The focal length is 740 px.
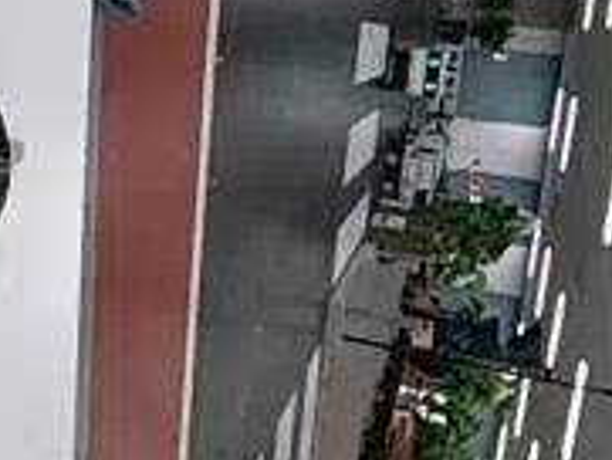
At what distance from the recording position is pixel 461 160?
14.800 m

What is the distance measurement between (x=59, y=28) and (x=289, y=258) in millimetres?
4573

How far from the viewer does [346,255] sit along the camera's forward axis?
7.332 meters

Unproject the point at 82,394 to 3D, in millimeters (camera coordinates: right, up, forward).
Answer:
(-720, -525, 2357)

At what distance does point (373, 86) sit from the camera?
24.942 ft

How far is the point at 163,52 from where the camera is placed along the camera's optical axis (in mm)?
2504

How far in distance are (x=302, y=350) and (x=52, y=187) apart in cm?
553.3

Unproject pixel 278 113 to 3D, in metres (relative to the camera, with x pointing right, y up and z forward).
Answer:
(-0.159, 0.667, 4.140)

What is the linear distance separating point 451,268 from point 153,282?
21.790ft

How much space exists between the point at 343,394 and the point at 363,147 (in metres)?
2.694

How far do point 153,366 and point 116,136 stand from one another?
3.514ft

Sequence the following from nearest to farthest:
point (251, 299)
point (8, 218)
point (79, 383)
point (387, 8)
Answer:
point (8, 218) < point (79, 383) < point (251, 299) < point (387, 8)

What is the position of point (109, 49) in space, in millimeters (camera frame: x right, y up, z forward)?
(-587, 540, 2117)

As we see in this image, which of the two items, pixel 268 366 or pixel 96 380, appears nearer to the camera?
pixel 96 380

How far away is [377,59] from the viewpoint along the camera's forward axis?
7466 millimetres

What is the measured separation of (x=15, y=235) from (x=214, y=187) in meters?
2.917

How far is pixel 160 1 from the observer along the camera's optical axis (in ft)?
7.843

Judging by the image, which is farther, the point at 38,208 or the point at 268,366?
the point at 268,366

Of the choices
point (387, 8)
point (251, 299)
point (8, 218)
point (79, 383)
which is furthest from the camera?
point (387, 8)

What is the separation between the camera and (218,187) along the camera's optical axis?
10.977 ft

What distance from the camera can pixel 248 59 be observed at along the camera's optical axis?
3.437 m

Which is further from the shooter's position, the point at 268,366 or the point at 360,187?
the point at 360,187

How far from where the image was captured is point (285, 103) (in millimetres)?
4269
